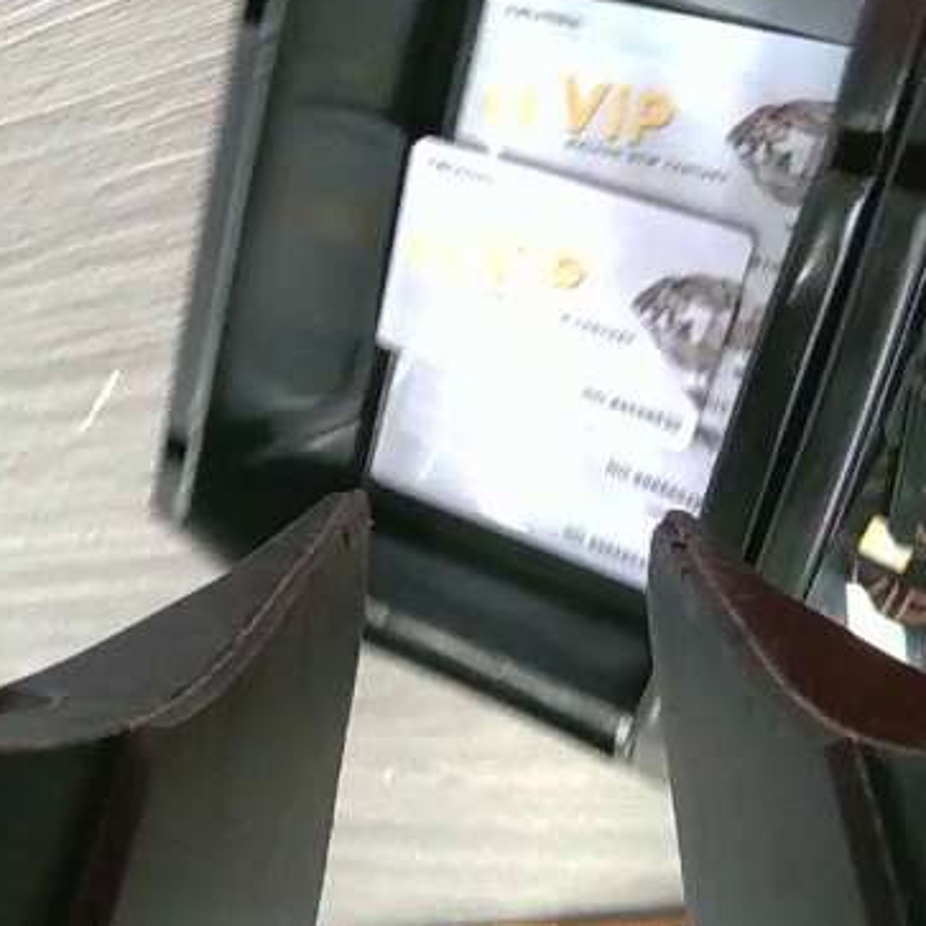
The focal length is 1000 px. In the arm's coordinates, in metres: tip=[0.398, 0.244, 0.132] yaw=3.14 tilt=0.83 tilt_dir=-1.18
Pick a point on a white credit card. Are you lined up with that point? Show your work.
White credit card: pixel (544, 284)
Spot straight below the gripper: (667, 439)
Offset right in the image ~ -0.030 m
Offset up in the image ~ 0.037 m
Image right, in the arm's axes = (cos(yaw), sin(yaw)) = (cos(3.14), sin(3.14)) = (-1.000, 0.002)
Image up, in the arm's axes = (-sin(yaw), cos(yaw)) = (-0.002, -1.000)
Move = offset right * image right + offset up * image up = -0.030 * (-1.000, 0.002) + 0.037 * (-0.002, -1.000) = (0.030, -0.037) m
Target = tip + move = (0.398, 0.244) + (0.030, -0.037) = (0.428, 0.207) m
Length of the move = sqrt(0.030**2 + (-0.037)**2) = 0.048 m
Lined up (within 0.02 m)? 0.048 >= 0.02, so no
